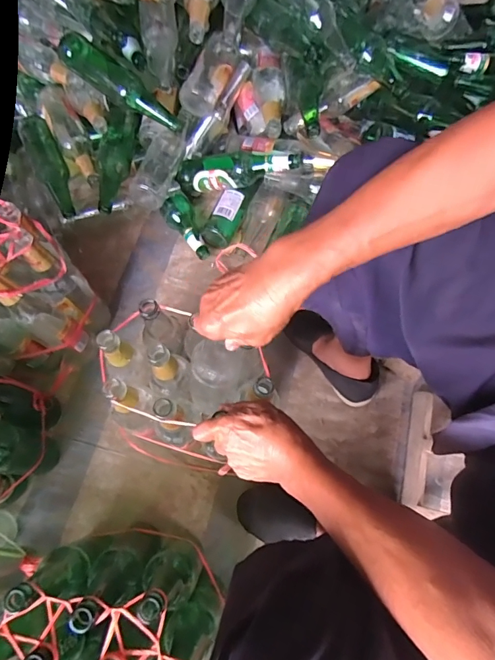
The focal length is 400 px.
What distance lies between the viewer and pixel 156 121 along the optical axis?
2.680 ft

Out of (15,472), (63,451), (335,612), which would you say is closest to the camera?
(335,612)

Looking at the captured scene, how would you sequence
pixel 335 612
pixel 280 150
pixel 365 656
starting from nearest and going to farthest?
pixel 365 656, pixel 335 612, pixel 280 150

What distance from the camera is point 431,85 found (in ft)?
2.78

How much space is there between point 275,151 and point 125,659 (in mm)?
832

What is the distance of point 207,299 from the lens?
0.39 m

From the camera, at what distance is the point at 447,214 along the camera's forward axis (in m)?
0.30

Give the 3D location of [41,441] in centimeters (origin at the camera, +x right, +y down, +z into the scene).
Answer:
(-33.7, 18.2, 65.6)

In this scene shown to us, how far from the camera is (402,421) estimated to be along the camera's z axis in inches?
28.79

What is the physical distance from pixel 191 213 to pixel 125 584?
680 mm

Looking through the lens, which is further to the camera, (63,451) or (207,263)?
(207,263)

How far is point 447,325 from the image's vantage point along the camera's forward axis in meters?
0.39

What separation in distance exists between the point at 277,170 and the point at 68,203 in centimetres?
43.1

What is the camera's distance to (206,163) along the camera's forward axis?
83.3 centimetres

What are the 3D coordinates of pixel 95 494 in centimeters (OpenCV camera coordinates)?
(-26.6, 28.7, 70.2)

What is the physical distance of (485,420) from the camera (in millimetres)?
374

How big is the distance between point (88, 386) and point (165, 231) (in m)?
0.38

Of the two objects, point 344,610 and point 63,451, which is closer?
point 344,610

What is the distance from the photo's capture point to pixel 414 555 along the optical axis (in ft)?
0.93

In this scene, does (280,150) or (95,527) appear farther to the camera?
(280,150)

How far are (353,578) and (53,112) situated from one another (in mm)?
1027

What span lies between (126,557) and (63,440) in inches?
11.17

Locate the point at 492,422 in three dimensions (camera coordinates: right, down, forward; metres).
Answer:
(0.225, 0.085, 0.368)
